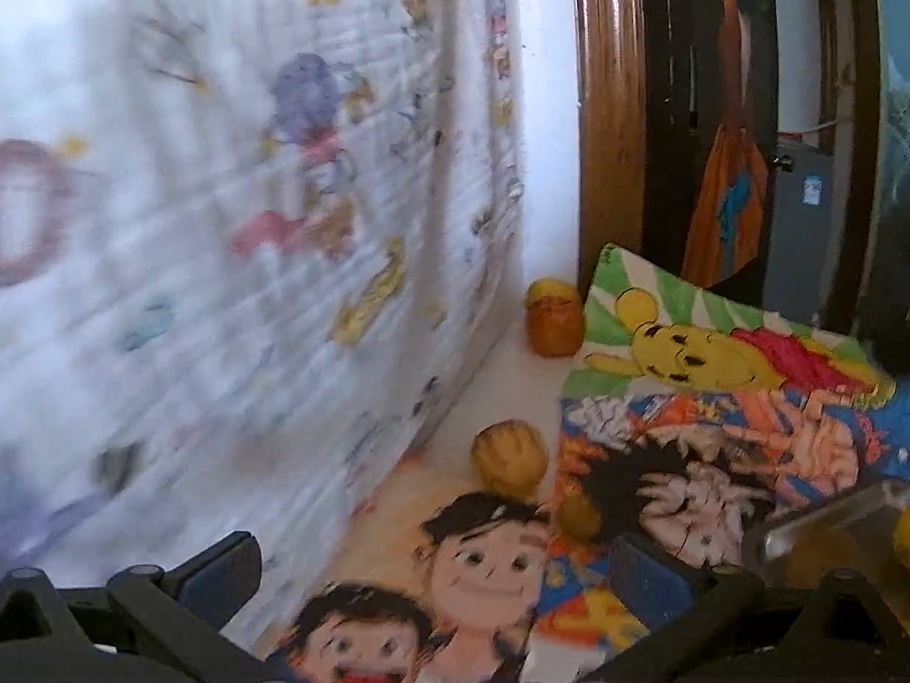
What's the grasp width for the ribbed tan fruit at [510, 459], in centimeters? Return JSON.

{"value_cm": 5.3}

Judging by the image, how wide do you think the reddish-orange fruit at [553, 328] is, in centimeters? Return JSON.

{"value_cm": 6.1}

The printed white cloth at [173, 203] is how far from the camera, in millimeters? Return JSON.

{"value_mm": 135}

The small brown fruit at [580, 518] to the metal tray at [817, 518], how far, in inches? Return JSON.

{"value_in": 7.0}

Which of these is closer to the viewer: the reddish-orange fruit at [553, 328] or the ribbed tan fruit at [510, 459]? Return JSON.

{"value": "ribbed tan fruit"}

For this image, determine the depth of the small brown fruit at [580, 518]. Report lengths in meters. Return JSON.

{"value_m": 0.331}

